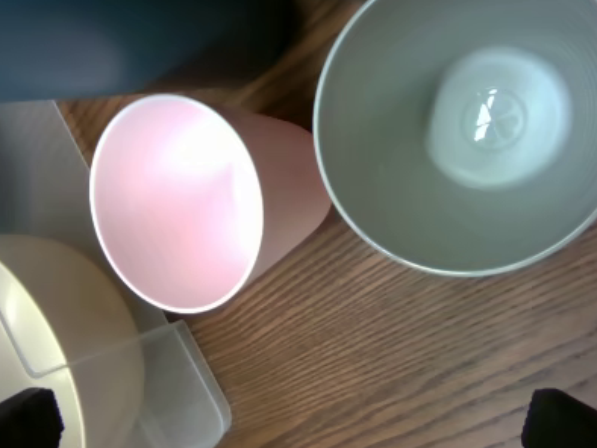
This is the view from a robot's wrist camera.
Since the pink cup won't move, the bowl at (x=482, y=94) must go to the left in the image to meet it.
the on-screen vertical direction for getting the bowl at (x=482, y=94) to the pink cup is down
